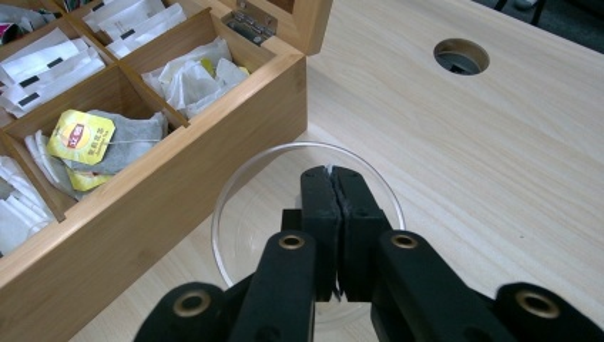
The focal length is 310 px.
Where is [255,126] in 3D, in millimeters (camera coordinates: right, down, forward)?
(-28, -27, 191)

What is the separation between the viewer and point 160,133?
17.7 cm

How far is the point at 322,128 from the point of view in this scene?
250 mm

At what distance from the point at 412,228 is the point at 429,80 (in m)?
0.143

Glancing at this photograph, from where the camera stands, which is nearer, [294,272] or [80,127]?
[294,272]

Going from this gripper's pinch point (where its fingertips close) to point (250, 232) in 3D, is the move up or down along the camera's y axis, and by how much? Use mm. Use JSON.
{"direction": "down", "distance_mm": 36}

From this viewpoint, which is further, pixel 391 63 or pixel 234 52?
pixel 391 63

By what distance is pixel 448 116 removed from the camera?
253mm

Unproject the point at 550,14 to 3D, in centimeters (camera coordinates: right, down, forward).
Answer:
(103.7, -64.8, 128.0)

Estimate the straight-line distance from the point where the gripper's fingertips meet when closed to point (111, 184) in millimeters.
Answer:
103

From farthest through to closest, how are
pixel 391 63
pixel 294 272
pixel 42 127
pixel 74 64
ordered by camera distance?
pixel 391 63, pixel 74 64, pixel 42 127, pixel 294 272

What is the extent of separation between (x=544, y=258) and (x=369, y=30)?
0.242m

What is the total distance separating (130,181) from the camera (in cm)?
14.5

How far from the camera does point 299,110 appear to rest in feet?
0.726

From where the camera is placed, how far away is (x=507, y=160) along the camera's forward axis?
0.230 meters

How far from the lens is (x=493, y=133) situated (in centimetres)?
24.3

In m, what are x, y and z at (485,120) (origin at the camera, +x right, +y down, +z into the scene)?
(0.149, -0.041, 0.250)

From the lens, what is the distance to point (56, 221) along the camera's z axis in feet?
0.449

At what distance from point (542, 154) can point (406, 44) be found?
150 mm

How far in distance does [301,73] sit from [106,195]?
12.6 cm

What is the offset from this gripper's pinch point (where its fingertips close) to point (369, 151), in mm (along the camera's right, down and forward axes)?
(44, -21, 125)

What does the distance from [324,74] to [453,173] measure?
0.137 metres

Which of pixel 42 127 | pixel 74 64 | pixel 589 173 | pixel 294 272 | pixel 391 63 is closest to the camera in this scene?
pixel 294 272

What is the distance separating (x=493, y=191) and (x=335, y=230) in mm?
186

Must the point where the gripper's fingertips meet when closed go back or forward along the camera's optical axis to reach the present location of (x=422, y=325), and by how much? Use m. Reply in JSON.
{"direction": "back", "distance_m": 0.062}

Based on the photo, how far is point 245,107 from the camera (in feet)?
0.564

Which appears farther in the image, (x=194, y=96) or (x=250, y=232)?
(x=250, y=232)
